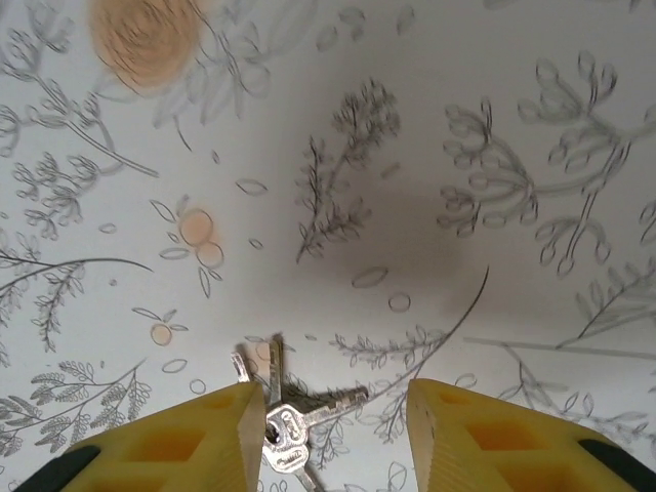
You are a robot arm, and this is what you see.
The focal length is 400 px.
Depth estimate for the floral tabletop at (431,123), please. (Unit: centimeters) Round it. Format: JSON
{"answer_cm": 11}
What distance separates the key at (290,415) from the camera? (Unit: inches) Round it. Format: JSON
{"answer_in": 5}
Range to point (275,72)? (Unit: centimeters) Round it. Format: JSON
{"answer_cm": 11}
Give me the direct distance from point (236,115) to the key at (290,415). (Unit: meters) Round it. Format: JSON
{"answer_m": 0.10}
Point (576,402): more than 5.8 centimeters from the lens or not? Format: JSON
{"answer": true}
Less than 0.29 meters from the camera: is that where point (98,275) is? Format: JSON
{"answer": true}
